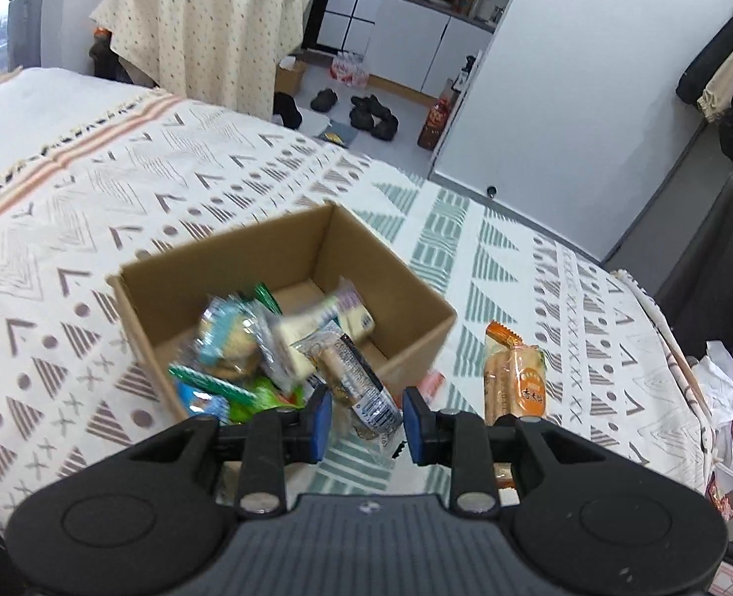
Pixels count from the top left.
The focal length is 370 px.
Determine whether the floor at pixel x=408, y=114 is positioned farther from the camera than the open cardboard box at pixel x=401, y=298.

Yes

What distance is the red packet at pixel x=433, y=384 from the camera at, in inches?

12.2 inches.

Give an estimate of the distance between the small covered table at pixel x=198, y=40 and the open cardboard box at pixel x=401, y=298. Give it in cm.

About 78.7 centimetres.

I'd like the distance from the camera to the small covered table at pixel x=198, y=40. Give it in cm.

Estimated at 62.2 centimetres.

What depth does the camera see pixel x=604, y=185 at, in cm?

It's 126.6 centimetres away.

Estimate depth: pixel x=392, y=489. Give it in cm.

25.1 centimetres.

